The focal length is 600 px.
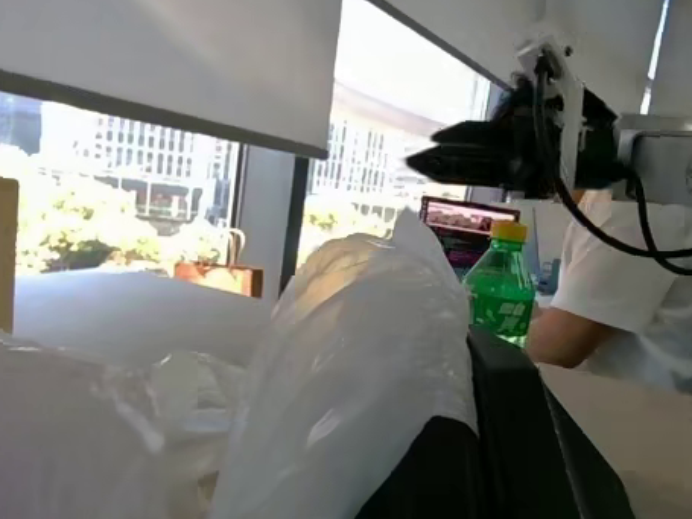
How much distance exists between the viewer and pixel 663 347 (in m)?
0.872

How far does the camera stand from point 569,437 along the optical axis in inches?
2.52

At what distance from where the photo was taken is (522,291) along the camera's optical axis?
21.71 inches

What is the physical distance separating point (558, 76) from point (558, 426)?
0.343 meters

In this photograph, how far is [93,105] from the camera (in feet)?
2.859

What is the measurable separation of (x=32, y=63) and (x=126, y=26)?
148mm

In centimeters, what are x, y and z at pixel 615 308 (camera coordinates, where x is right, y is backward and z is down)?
(40.6, -87.4, 7.5)

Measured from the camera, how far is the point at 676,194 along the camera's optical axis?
0.377m

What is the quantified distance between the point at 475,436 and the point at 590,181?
0.377m

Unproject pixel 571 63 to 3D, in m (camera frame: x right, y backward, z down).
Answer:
(0.139, -0.368, -0.121)

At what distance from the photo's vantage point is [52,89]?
828mm

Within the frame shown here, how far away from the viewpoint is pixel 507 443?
0.061 m

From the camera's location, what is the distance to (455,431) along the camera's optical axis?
2.48 inches

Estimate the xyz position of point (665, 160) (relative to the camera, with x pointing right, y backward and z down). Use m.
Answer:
(0.206, -0.377, -0.064)

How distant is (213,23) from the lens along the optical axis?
0.987 m
